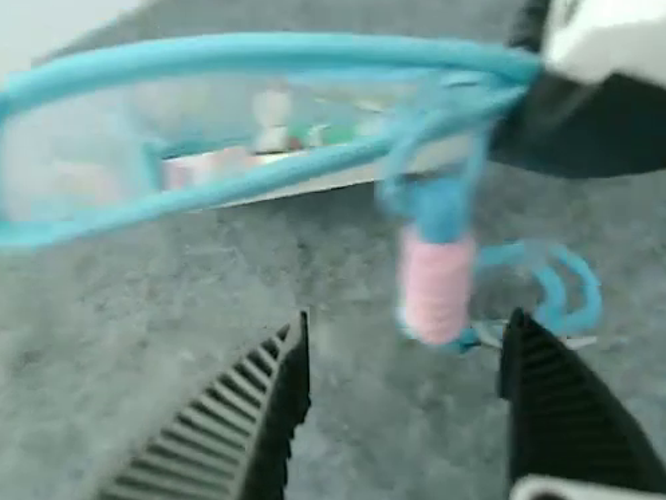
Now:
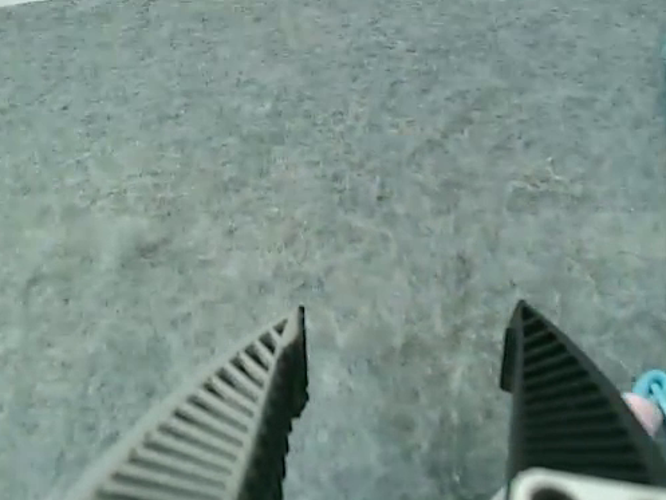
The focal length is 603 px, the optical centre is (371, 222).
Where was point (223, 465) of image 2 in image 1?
on the gripper
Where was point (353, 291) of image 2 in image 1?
[226, 305]
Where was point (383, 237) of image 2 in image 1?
[237, 247]
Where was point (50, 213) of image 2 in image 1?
out of view
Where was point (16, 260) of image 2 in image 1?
out of view
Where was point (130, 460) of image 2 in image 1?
on the gripper
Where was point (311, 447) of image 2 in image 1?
hidden
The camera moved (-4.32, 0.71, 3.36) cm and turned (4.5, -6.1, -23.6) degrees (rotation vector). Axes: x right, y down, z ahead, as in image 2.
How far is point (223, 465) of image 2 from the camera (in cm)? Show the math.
Match in image 1: it moves with the camera, so can't triangulate
Estimated depth ≈ 8.5 cm
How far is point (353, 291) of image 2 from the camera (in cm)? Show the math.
Match in image 1: (226, 305)
Lens distortion: small
With the camera's turn undone = (226, 305) rotated by (-4.5, 6.1, 23.6) degrees = (259, 298)
Disparity in x = 259 − 353 = -94 px
Pixels from centre = 259 − 371 = -112 px
Depth = (focal length × move right − pixels from centre × move ahead) ÷ disparity = (603 × (-4.32) − (-112) × 3.36) ÷ (-94) = (-2604.96 − (-376.32)) ÷ (-94) = -2228.64 ÷ (-94) = 23.7 cm
